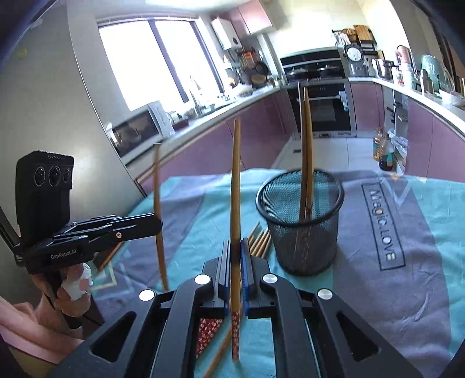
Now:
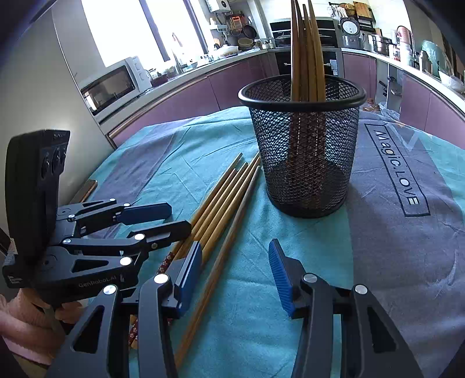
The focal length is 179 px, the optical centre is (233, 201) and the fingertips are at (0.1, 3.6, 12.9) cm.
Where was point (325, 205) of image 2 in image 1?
[315, 267]
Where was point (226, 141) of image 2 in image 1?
[247, 208]
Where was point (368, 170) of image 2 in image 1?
[357, 234]
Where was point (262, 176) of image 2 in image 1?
[273, 245]
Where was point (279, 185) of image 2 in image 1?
[282, 256]
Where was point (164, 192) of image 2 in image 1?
[198, 250]
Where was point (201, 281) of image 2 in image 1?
[225, 326]
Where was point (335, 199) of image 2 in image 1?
[323, 262]
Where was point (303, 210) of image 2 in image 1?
[300, 271]
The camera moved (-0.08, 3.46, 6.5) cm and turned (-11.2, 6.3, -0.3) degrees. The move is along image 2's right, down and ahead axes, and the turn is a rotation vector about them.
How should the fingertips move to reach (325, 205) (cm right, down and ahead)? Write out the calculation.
Same point in image 1: (315, 267)
Lens distortion: too large to triangulate
Depth by eye ≈ 11.9 cm
Right of the camera ≈ 6.7 cm
Down from the camera ≈ 0.3 cm
From the fingertips = (right, down, depth) − fingertips = (6.7, 0.3, 11.9) − (0.1, 3.6, 12.9) = (6.6, -3.3, -1.0) cm
Between the fingers? no
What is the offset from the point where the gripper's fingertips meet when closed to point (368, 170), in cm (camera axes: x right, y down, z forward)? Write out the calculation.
Same point in image 1: (357, 234)
Lens distortion: too large to triangulate
Depth by eye ≈ 13.9 cm
Right of the camera ≈ 13.5 cm
Down from the camera ≈ -3.1 cm
From the fingertips = (right, down, depth) − fingertips = (13.5, -3.1, 13.9) − (0.1, 3.6, 12.9) = (13.4, -6.7, 1.0) cm
Between the fingers? no
